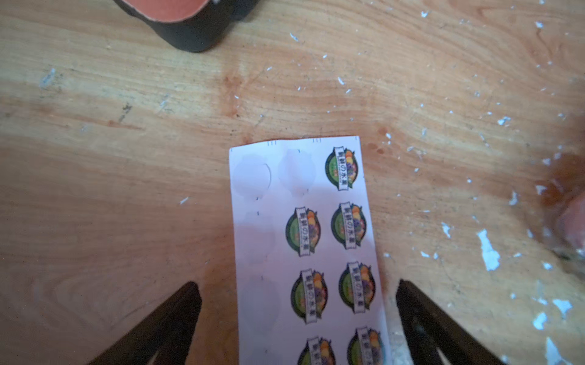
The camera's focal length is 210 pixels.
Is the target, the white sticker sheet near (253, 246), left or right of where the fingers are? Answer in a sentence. Horizontally, the white sticker sheet is offset from the gripper to the left.
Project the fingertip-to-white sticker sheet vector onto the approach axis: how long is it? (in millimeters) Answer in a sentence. Depth-wise, along the approach, the white sticker sheet lies in front of the fingers by 17 millimeters.
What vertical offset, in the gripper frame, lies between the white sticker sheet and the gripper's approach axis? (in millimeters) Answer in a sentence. Measured in the wrist cam image, the white sticker sheet's vertical distance from the end effector's aim line is 10 millimeters up.
